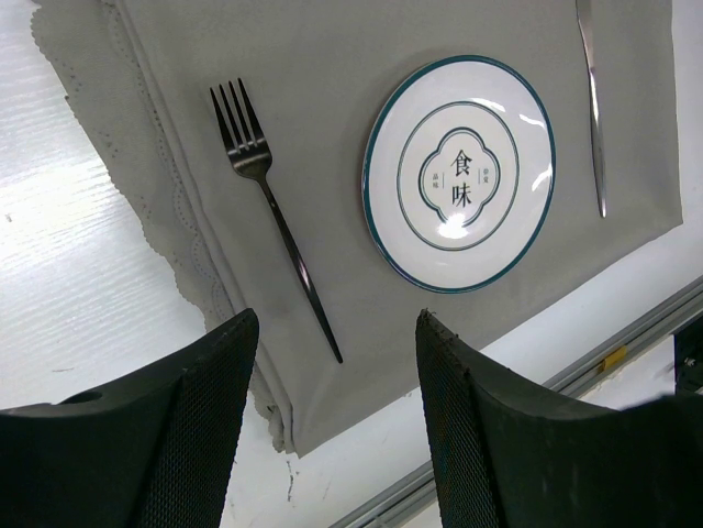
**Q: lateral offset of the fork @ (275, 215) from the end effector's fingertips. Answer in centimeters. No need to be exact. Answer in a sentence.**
I need to move sideways to line up with the fork @ (275, 215), and the move is 5 centimetres left.

